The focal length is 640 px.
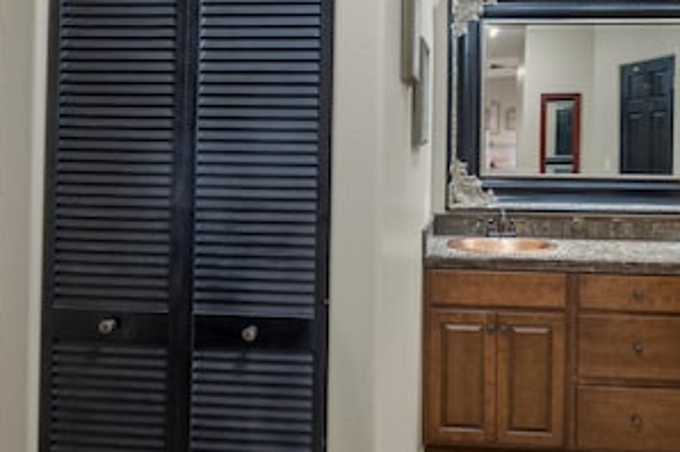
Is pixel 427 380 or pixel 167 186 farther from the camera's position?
pixel 427 380

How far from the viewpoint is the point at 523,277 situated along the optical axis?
9.24 feet

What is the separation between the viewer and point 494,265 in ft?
9.29

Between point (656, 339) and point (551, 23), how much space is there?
1.66m

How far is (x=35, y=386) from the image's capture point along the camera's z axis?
6.33 feet

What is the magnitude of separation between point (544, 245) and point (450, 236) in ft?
1.67

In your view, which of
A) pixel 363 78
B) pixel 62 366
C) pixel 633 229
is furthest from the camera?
pixel 633 229

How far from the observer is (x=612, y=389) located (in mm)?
2787

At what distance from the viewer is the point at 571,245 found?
3.08 metres

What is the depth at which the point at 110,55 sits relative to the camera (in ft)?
5.93

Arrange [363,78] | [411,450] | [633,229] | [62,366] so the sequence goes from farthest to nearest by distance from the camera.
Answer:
[633,229] → [411,450] → [62,366] → [363,78]

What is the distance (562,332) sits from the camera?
9.18ft

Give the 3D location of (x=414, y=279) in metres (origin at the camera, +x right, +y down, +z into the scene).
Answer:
(0.31, 0.20, 2.56)

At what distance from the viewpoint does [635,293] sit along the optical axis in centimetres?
271

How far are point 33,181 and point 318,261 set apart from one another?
80 cm

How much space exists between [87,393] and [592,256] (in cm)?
201

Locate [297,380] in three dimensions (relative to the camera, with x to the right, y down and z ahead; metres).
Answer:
(-0.09, 0.39, 1.77)

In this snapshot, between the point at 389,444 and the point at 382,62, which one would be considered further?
the point at 389,444

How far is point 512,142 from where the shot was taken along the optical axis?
3.30 meters

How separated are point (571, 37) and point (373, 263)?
2.18 m

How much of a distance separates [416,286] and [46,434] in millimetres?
1320

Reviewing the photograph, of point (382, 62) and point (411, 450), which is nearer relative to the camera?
point (382, 62)

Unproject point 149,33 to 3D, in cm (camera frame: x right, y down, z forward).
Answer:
(-50, -53, 177)
